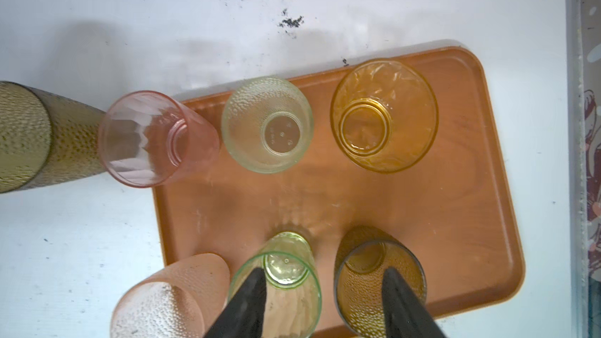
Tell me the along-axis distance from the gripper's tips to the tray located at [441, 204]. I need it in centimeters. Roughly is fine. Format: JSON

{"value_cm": 15}

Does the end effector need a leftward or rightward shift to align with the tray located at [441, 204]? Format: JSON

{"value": "right"}

